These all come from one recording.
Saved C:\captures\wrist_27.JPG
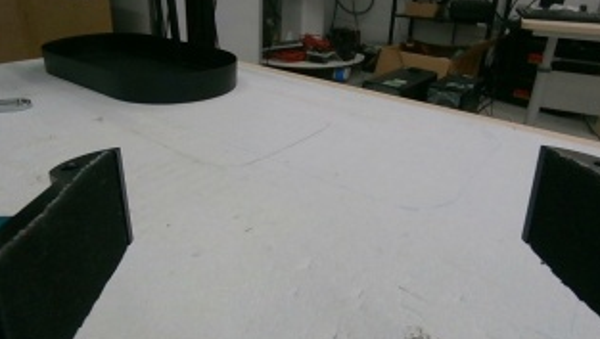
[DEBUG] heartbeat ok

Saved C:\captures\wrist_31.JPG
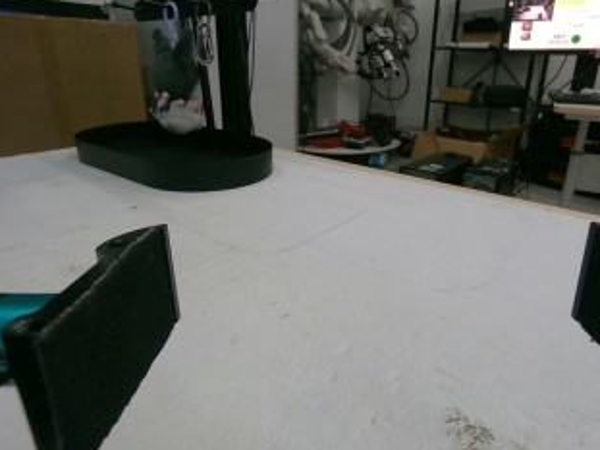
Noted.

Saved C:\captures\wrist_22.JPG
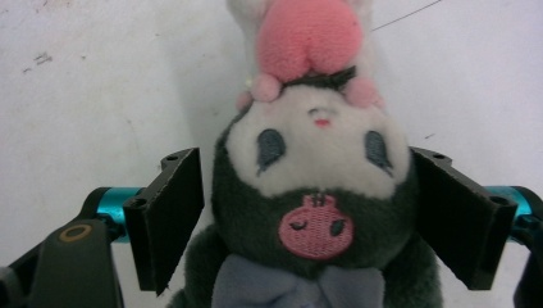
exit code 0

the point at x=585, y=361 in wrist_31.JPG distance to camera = 18.9 cm
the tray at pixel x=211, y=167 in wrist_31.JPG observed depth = 42.7 cm
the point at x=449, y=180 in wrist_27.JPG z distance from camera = 29.3 cm
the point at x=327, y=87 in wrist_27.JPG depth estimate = 49.7 cm
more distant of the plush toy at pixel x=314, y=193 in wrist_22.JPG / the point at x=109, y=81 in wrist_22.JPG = the point at x=109, y=81 in wrist_22.JPG
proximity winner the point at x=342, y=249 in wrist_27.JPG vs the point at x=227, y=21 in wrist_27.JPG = the point at x=342, y=249 in wrist_27.JPG
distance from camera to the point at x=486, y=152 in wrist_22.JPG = 11.9 cm
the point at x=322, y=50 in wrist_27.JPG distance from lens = 295.3 cm
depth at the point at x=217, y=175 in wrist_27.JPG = 28.6 cm
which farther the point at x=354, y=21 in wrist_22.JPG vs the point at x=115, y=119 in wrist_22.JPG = the point at x=115, y=119 in wrist_22.JPG
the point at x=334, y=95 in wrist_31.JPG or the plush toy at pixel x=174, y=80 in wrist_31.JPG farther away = the point at x=334, y=95 in wrist_31.JPG
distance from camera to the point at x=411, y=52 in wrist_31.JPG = 315.5 cm
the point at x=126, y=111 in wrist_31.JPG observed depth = 191.2 cm
